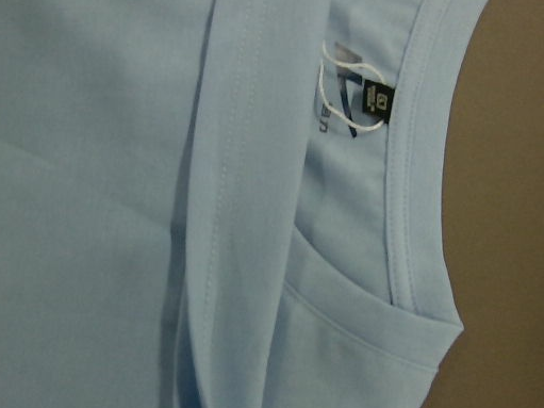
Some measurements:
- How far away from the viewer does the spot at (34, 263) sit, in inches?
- Depth: 6.6 inches.
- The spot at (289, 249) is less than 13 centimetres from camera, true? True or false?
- False
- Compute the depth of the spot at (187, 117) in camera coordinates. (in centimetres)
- Roughly 18.3 centimetres from the viewpoint.
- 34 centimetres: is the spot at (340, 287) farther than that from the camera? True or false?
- False
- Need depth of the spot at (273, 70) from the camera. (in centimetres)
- Roughly 18.8 centimetres from the viewpoint.
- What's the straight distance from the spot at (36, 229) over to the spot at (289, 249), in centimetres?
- Around 9.1 centimetres, point to point.
